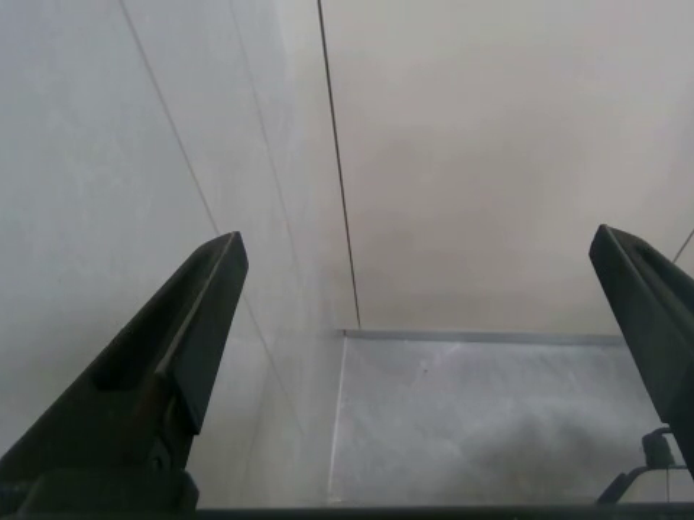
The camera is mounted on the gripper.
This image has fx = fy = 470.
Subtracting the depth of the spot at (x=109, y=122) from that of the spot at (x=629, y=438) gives 49.6 cm.
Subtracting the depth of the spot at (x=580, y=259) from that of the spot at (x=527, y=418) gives 14.5 cm.
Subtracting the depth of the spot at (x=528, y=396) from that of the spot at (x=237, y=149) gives -43.9 cm.
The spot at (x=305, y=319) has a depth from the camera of 47.8 cm.
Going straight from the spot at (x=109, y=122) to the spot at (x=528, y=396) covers 70.8 cm.
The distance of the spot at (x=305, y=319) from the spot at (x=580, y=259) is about 33.3 cm.
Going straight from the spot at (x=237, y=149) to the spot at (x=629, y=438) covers 69.4 cm.
